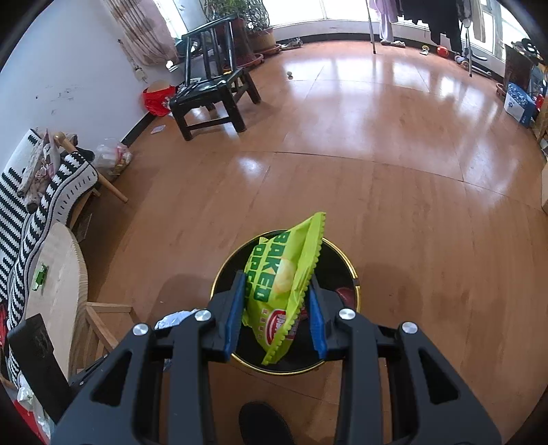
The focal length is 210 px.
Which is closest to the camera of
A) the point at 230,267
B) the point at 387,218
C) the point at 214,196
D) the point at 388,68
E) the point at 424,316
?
the point at 230,267

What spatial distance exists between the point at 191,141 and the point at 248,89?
46.8 cm

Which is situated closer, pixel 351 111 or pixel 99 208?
pixel 351 111

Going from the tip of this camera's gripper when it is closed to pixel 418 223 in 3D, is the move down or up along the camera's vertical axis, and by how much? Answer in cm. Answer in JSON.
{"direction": "up", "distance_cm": 3.8}

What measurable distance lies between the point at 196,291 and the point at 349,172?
689 mm

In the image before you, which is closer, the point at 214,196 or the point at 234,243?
the point at 234,243

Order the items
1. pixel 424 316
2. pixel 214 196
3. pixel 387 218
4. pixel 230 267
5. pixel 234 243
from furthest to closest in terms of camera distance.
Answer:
pixel 214 196 → pixel 234 243 → pixel 387 218 → pixel 424 316 → pixel 230 267

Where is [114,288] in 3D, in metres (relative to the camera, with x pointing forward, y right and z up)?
(0.759, -0.767, -0.306)

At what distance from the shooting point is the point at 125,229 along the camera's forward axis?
36.60 inches

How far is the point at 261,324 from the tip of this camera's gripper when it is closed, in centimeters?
3.5

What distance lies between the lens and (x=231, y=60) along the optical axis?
35.74 inches

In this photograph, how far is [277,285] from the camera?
0.339 feet

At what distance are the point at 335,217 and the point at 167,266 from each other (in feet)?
2.120

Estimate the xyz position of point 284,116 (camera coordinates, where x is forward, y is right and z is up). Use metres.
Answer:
(1.022, 0.053, 0.578)

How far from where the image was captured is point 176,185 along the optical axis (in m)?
0.966

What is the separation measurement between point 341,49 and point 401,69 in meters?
0.796

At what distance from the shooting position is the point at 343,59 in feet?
4.459

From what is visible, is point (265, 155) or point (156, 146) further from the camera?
point (156, 146)

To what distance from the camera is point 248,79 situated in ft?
3.369

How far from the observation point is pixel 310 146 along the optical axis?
33.39 inches

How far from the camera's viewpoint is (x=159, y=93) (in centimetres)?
147.6

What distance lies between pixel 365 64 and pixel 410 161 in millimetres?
1219

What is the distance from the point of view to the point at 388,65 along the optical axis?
1182 millimetres

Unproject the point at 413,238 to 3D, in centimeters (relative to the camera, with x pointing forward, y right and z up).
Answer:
(54.7, 42.8, -4.4)

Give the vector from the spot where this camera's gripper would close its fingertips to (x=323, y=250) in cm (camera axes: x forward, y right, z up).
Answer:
(22.8, 8.4, -0.8)

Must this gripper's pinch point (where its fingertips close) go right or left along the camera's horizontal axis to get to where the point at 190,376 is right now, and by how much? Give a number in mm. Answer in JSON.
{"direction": "left", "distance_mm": 25}

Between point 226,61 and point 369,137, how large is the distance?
0.961 m
